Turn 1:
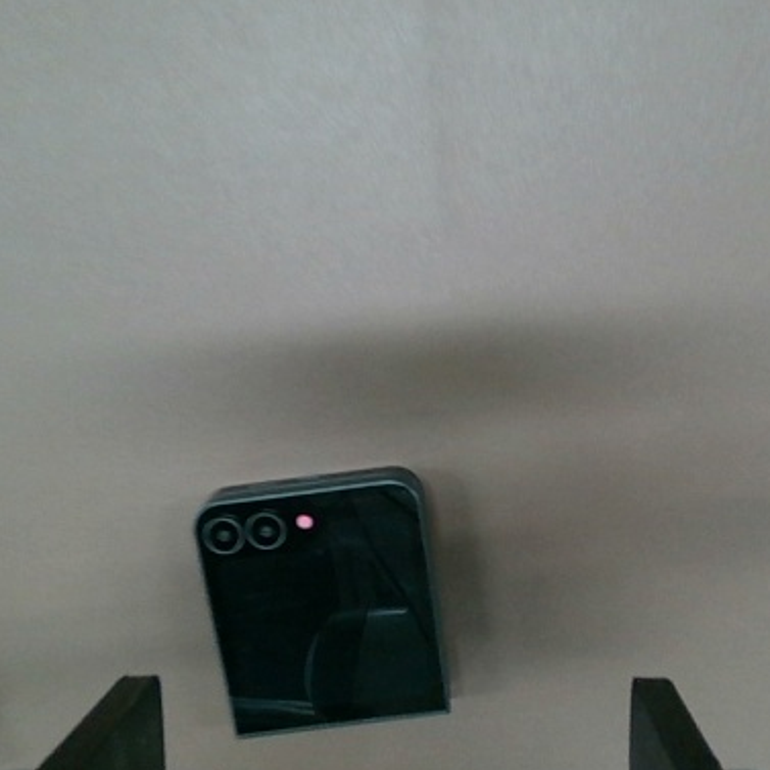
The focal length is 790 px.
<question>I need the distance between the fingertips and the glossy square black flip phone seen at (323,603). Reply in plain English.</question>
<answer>The distance from the fingertips to the glossy square black flip phone seen at (323,603) is 91 millimeters.</answer>
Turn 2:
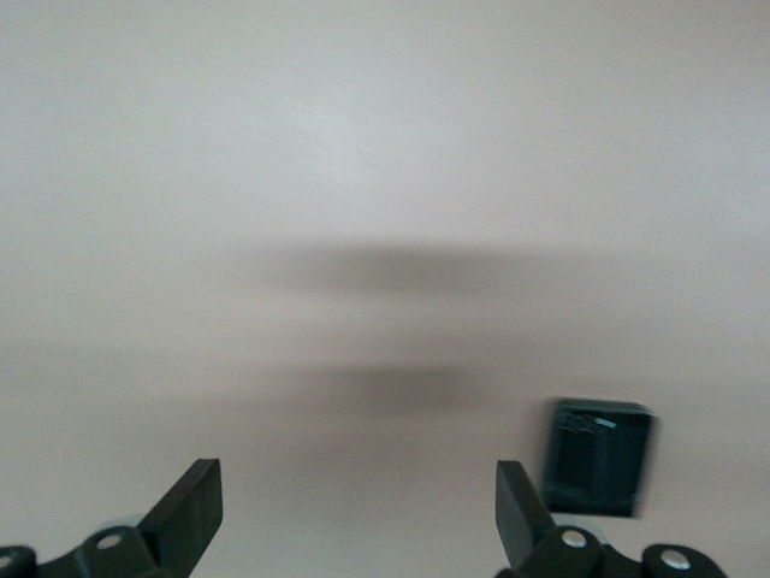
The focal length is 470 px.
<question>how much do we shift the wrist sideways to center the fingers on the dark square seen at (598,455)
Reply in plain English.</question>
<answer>The sideways correction needed to align the end effector with the dark square seen at (598,455) is 153 millimeters right.</answer>
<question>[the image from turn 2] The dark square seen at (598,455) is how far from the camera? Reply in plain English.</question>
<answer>In camera coordinates, the dark square seen at (598,455) has a depth of 317 millimeters.</answer>
